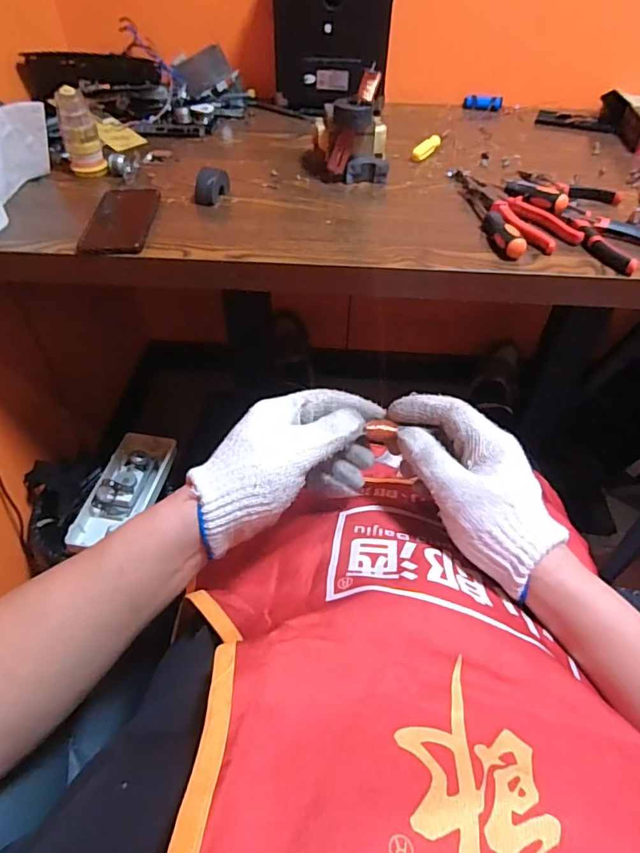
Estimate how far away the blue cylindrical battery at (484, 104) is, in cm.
101.4
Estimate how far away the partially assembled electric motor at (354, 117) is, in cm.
72.4
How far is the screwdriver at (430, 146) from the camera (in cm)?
84.8
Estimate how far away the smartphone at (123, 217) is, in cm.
64.6
